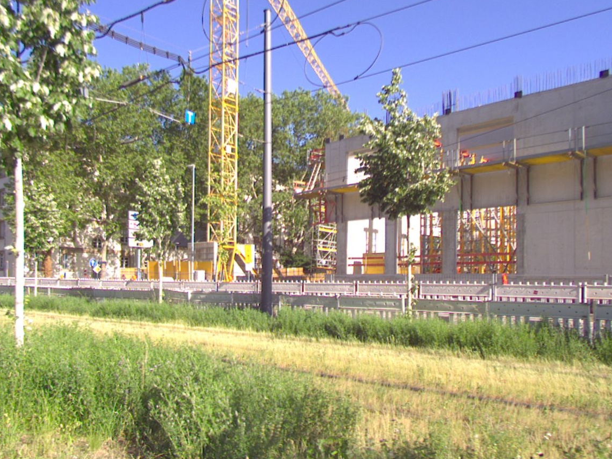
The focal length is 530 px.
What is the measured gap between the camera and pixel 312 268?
5636cm

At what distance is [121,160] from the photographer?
50098 mm

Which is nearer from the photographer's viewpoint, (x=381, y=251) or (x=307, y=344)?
(x=307, y=344)

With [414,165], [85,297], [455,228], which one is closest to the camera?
[414,165]

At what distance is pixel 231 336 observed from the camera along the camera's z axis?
13858mm

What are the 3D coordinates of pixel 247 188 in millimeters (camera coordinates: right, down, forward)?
(-6119, -4071, 55289)

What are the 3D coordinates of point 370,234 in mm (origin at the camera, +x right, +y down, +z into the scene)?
(4896, 402, 41783)

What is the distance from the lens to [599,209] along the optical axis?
26.6 metres

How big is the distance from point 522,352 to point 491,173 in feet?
70.4

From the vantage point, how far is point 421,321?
12.1m

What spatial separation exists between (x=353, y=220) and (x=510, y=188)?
1048 centimetres

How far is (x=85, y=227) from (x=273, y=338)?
5081 centimetres

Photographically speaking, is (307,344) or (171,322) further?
(171,322)

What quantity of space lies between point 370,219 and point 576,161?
1237 centimetres

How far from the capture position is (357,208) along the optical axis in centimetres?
3637

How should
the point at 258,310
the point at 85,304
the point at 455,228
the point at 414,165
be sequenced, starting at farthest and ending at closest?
the point at 455,228, the point at 85,304, the point at 258,310, the point at 414,165

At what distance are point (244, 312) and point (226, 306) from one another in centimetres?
139

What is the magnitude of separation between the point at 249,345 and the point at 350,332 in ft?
8.37

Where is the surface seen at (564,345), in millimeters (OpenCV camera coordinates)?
(4887, 2156, 10450)

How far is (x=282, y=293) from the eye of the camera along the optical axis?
17.1m

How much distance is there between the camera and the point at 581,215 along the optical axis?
27.1 m

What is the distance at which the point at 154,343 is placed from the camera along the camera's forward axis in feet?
37.7

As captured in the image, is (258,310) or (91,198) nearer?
(258,310)
